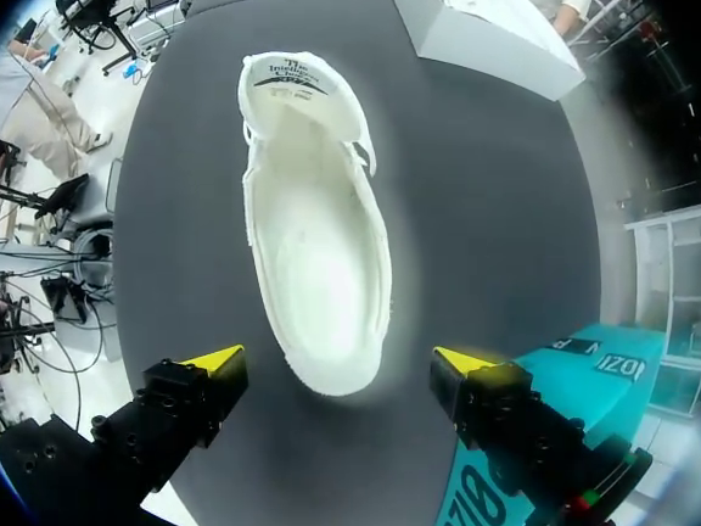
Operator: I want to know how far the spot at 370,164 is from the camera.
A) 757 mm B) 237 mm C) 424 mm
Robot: B
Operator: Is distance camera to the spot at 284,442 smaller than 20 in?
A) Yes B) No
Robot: A
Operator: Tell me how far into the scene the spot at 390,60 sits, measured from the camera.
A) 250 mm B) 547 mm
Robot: A
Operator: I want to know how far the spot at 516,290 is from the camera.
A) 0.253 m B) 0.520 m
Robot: A
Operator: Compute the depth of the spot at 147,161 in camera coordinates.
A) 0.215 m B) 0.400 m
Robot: A
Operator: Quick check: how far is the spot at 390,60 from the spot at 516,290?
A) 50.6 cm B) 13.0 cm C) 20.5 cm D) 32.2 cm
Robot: D
